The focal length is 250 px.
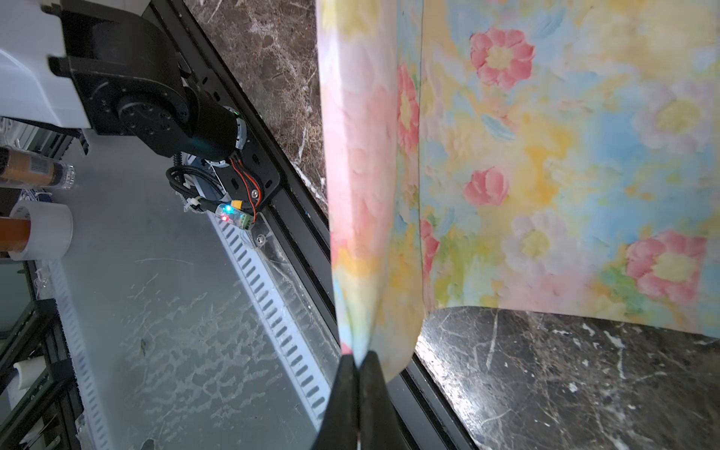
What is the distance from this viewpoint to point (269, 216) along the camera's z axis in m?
0.30

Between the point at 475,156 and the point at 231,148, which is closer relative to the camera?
the point at 475,156

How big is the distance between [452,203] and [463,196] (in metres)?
0.01

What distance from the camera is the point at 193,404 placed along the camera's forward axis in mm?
316

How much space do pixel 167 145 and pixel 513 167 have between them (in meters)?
0.32

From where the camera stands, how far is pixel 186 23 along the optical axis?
380 millimetres

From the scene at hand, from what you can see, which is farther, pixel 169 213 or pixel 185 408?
pixel 169 213

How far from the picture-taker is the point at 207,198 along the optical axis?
1.102ft

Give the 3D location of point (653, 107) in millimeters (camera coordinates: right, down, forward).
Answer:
(204, -75, 174)

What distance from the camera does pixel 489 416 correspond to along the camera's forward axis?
20.6cm

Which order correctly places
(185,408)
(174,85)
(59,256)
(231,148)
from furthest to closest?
(59,256)
(185,408)
(231,148)
(174,85)

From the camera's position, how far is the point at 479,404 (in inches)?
8.22

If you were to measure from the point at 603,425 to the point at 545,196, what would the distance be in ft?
0.52

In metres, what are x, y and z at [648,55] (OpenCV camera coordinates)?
(0.204, -0.110, 0.177)

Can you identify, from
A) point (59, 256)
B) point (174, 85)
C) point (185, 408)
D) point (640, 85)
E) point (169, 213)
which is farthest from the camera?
point (59, 256)

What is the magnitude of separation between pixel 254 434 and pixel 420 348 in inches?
8.32

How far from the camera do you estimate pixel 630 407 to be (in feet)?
0.57

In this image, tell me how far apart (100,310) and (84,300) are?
0.05m

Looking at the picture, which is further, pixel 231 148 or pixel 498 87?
pixel 231 148

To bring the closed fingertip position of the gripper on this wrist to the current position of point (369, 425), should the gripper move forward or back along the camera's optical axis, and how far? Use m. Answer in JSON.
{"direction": "back", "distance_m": 0.032}

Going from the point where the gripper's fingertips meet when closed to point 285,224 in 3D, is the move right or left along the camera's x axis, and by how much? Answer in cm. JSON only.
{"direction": "left", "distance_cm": 8.6}

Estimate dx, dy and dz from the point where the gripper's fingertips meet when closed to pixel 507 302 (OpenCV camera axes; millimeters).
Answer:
(120, 9, 108)

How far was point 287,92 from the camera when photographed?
0.30 meters

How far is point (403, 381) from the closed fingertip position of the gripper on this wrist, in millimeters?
163

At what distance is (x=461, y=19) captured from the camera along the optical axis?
0.21 meters

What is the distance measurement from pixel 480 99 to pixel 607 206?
0.12 m

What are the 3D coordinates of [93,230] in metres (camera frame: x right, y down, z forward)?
(-0.448, 0.010, 0.426)
